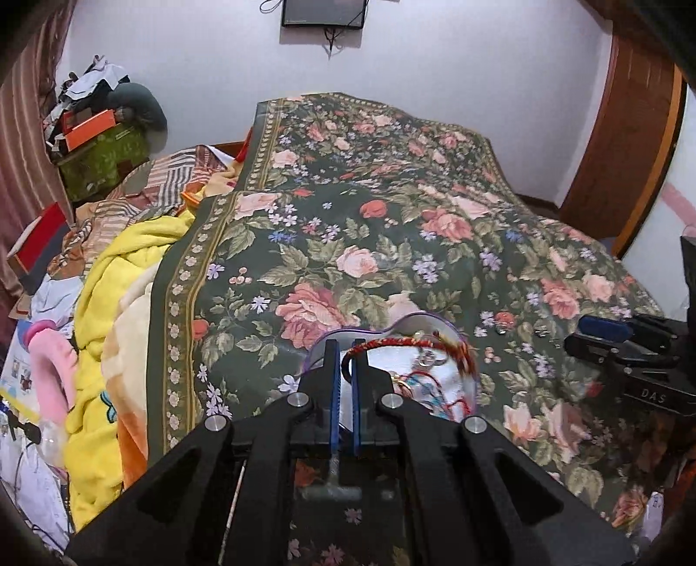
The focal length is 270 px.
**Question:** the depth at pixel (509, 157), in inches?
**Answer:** 59.8 inches.

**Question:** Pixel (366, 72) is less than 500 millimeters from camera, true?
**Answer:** No.

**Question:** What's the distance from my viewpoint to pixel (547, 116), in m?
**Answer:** 1.230 meters.

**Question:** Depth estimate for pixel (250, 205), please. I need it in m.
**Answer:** 0.273 meters.

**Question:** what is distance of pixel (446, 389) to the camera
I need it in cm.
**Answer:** 14.1 centimeters.

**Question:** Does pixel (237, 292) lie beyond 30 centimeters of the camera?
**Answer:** No.

